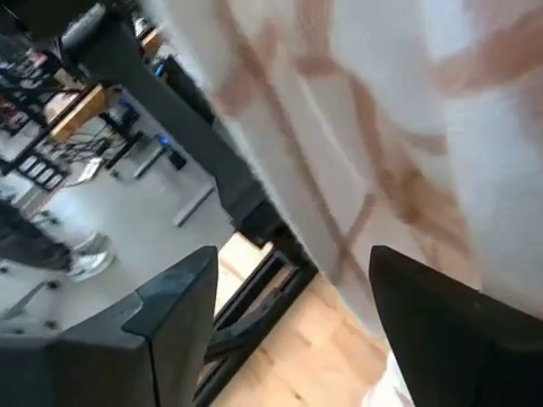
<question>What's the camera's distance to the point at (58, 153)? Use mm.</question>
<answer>Around 1632mm</answer>
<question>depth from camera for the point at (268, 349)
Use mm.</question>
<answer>Around 440mm</answer>
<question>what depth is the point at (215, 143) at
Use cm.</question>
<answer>Around 38.6cm</answer>
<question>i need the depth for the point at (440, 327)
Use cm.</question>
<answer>Around 7.4cm</answer>
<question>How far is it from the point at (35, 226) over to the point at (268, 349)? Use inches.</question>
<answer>Around 81.6in</answer>
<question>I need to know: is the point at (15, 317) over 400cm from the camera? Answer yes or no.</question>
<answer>No</answer>
